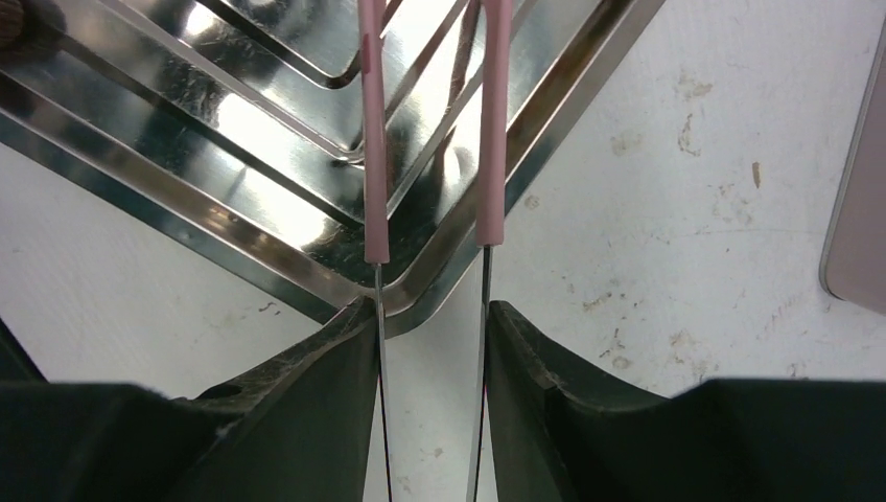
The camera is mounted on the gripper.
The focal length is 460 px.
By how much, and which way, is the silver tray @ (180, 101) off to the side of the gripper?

0.102 metres left.

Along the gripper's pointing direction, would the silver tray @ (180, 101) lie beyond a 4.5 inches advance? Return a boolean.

False

